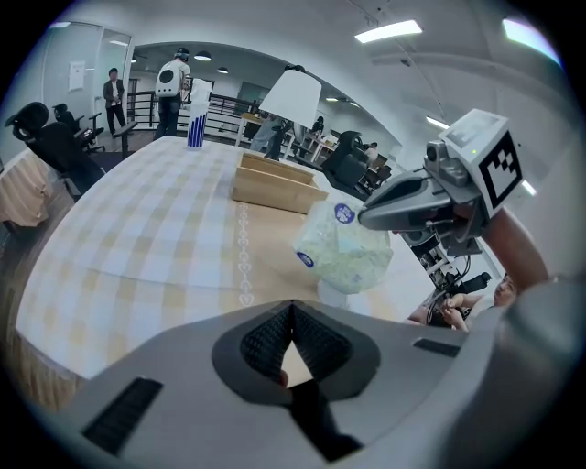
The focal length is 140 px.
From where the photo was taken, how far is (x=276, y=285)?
0.679ft

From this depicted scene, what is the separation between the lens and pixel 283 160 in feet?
2.179

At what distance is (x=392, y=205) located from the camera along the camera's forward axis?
5.18 inches

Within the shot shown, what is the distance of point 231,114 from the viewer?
2.531m

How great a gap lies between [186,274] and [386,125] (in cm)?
544.6

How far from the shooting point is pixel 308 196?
0.336 meters

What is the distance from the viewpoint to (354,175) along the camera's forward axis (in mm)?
683

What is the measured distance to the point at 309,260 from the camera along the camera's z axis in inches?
6.69

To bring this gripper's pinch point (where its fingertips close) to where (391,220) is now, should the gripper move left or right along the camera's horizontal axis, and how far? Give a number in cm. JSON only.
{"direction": "right", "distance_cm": 10.0}

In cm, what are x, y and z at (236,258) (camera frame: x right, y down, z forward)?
(-8.9, 3.9, 20.9)

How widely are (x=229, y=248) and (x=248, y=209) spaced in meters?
0.118

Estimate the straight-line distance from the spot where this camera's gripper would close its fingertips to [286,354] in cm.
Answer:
10.5

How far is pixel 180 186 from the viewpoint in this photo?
0.864ft

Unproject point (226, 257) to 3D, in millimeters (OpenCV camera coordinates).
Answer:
(-104, 37, 203)

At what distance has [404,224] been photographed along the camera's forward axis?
12.6 cm

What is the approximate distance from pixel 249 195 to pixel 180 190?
16.0 centimetres

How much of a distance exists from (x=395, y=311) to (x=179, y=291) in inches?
16.49

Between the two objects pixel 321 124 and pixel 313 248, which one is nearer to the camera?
pixel 313 248

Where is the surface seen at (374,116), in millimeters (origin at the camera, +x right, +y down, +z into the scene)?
(2398, -3434, 2958)

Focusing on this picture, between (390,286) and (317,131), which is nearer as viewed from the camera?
(390,286)

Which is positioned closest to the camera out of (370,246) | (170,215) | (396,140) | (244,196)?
(370,246)

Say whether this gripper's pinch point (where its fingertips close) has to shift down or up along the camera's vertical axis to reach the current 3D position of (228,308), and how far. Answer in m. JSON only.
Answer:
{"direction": "down", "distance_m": 0.042}

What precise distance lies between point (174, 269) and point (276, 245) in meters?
0.172

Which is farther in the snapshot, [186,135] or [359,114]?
[359,114]

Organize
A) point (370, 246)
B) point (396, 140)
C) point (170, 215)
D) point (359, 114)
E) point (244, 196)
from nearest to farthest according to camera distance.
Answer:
point (370, 246) → point (170, 215) → point (244, 196) → point (359, 114) → point (396, 140)

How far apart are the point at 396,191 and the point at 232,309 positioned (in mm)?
261

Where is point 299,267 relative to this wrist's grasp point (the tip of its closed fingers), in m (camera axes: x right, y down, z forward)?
(0.005, 0.007, 0.139)
